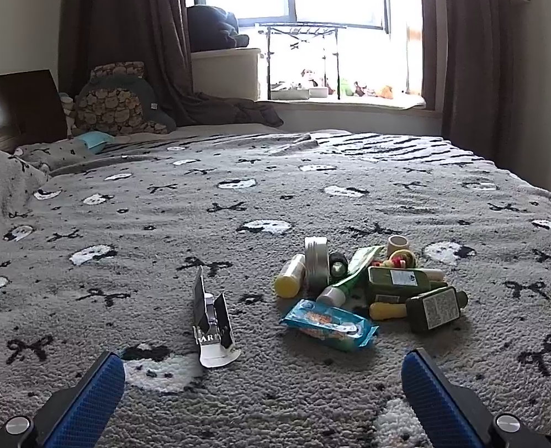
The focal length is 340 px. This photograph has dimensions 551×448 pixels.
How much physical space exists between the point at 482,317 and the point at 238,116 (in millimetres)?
1594

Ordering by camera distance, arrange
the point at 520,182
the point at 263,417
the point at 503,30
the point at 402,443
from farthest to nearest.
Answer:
the point at 503,30 > the point at 520,182 > the point at 263,417 > the point at 402,443

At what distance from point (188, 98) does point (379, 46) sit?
1514 mm

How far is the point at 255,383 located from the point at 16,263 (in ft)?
1.737

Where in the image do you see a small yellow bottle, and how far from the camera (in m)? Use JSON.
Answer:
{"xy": [289, 278], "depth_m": 0.405}

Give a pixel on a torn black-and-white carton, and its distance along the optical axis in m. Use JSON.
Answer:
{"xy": [213, 326], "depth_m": 0.359}

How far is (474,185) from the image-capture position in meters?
0.778

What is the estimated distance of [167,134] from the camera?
1.621m

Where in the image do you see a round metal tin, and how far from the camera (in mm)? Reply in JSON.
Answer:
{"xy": [317, 261], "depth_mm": 399}

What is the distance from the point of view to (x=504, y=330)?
32.1cm

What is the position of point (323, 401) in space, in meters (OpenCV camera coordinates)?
(0.043, 0.154, 0.265)

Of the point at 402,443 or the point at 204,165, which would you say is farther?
the point at 204,165

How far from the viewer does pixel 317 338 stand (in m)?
0.340

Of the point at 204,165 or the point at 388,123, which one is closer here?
the point at 204,165

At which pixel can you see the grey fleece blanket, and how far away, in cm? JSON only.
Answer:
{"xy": [154, 233], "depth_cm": 59.4}

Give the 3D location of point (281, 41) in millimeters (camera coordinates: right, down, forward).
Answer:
(52, -1303, 2172)

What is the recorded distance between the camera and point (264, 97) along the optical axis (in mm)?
1895

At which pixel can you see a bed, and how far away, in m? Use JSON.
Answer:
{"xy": [376, 399], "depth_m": 0.260}

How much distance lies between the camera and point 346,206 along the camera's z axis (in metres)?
0.671

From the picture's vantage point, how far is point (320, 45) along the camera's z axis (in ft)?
7.125

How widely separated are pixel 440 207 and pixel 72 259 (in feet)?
2.386

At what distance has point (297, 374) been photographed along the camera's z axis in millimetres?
297

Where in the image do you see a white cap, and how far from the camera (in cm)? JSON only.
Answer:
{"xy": [331, 296], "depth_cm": 36.9}
